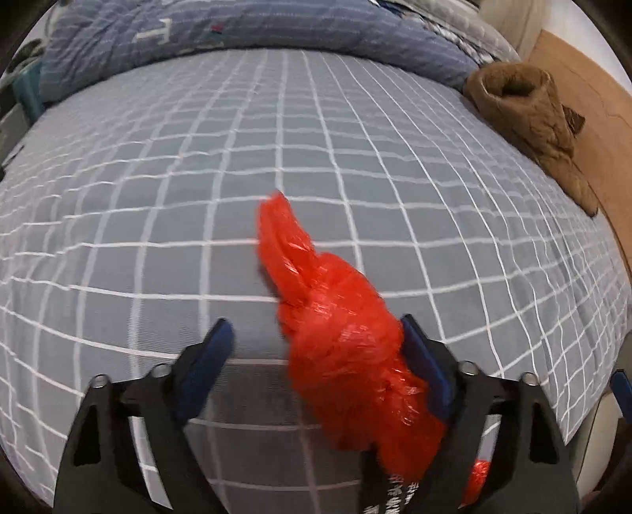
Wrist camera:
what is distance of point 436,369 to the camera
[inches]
around 2.8 inches
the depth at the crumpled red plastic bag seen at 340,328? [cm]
around 8.8 centimetres
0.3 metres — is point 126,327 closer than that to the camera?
yes
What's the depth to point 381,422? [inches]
around 3.1 inches
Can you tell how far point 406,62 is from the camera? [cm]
around 50.1 centimetres
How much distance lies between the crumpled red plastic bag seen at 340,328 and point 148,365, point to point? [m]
around 0.111 metres
